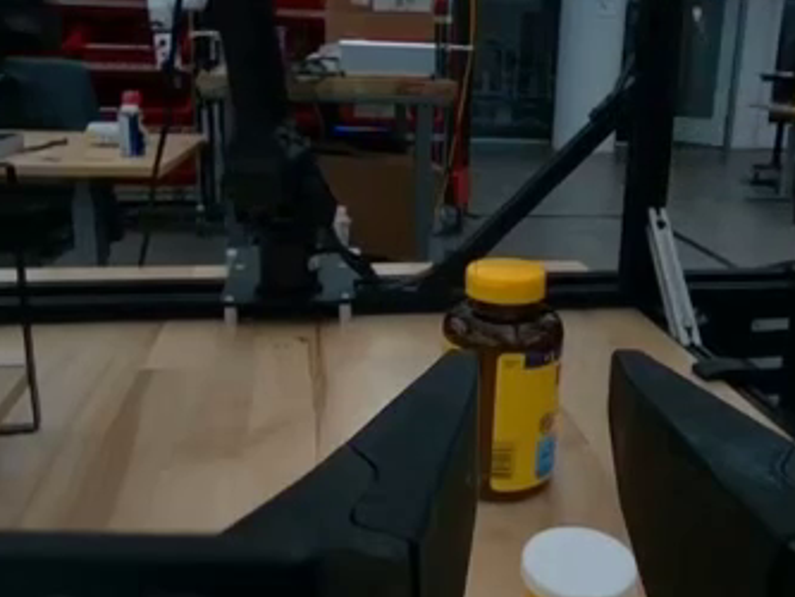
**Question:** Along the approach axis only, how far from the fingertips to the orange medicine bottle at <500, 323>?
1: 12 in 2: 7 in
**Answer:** 1

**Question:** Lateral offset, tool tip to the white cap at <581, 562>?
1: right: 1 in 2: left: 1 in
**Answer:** 1

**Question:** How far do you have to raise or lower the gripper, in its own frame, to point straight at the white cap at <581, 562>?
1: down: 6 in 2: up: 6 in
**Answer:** 1

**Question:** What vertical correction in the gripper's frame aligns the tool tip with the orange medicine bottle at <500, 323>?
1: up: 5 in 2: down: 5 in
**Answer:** 2

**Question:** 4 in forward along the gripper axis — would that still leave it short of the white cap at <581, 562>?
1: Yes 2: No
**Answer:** 1

